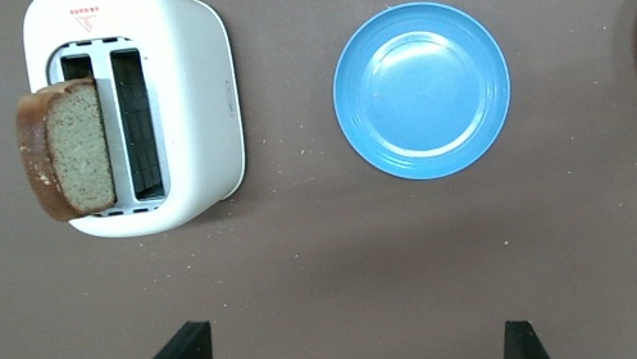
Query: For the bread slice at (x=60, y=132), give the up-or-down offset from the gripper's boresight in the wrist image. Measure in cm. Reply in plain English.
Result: On the wrist cam picture, the bread slice at (x=60, y=132) is away from where the fingers aim, vertically, by 5.3 centimeters up.
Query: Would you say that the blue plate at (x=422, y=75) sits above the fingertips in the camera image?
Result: Yes.
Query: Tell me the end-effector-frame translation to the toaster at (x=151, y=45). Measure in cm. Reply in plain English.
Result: To land the fingertips on the toaster at (x=151, y=45), translate the gripper 19.0 centimeters to the left, 12.2 centimeters up and 25.9 centimeters forward.
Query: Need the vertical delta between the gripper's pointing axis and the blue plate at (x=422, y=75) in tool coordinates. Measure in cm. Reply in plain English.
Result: On the wrist cam picture, the blue plate at (x=422, y=75) is away from where the fingers aim, vertically, by 10.6 centimeters up.
